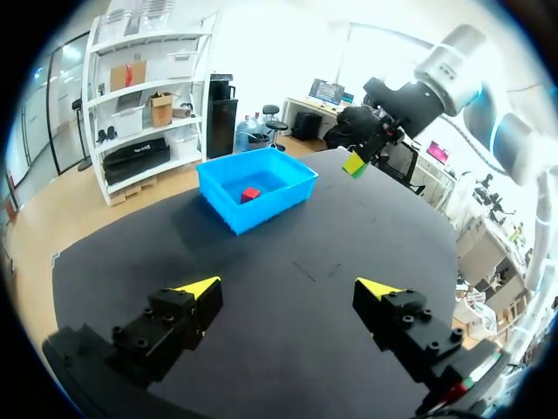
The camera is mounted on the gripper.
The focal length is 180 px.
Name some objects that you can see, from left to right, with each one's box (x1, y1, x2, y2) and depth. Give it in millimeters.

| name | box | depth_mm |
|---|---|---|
| white metal shelf | [106, 152, 202, 194] | 1465 |
| cardboard box | [151, 93, 173, 127] | 1027 |
| white plastic container | [165, 127, 200, 161] | 1438 |
| blue plastic bin | [197, 148, 318, 235] | 487 |
| black cabinet | [207, 98, 238, 158] | 1671 |
| water bottle | [235, 115, 249, 152] | 2088 |
| red cube | [241, 187, 261, 203] | 370 |
| black stool | [262, 105, 289, 152] | 2182 |
| computer monitor | [309, 79, 344, 106] | 2451 |
| black office chair | [378, 142, 425, 196] | 1403 |

